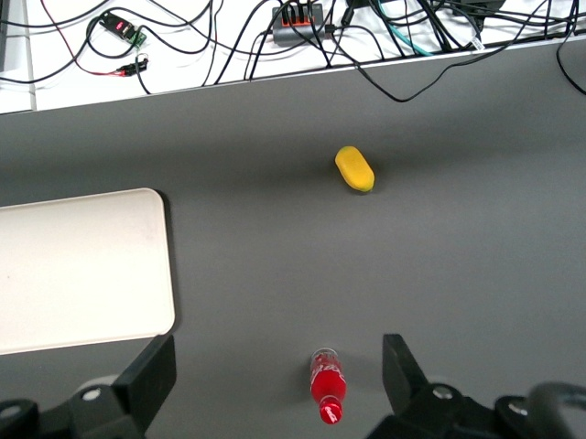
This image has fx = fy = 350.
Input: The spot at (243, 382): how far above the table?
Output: 0.0 in
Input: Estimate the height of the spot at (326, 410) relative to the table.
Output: 7.1 in
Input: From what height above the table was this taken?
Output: 25.0 in
